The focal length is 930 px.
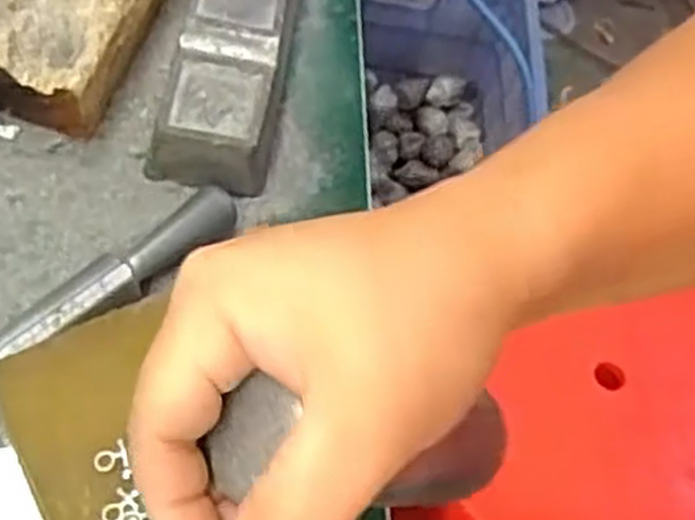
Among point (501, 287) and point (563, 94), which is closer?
point (501, 287)

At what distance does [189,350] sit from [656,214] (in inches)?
5.08

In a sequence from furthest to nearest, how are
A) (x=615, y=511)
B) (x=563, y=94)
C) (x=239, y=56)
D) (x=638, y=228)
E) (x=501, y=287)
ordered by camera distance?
(x=563, y=94) → (x=615, y=511) → (x=239, y=56) → (x=638, y=228) → (x=501, y=287)

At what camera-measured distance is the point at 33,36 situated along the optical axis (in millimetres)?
429

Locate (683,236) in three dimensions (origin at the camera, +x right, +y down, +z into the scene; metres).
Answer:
(0.092, -0.006, 0.265)

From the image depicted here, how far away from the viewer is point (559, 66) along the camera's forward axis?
1590mm

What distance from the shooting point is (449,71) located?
1.36m

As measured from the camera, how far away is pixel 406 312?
21.1 cm

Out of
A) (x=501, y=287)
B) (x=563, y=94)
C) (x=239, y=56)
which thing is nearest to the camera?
(x=501, y=287)

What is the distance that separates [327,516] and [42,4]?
1.060 ft

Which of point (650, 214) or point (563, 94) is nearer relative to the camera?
point (650, 214)

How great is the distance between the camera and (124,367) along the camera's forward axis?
326 millimetres

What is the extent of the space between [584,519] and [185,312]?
53.6 centimetres

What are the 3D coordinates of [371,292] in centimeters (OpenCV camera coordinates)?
(0.5, 0.8, 21.3)

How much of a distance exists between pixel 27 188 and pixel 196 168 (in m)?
0.08

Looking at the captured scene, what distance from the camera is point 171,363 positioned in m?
0.21

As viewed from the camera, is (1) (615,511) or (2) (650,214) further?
(1) (615,511)

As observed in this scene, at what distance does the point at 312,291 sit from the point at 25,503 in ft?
0.54

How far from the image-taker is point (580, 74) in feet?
5.25

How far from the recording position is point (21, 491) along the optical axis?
316 millimetres

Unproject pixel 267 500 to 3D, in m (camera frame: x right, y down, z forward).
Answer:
(-0.018, 0.055, 0.207)

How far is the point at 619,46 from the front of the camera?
162.2 cm

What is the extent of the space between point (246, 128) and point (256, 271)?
0.22 m
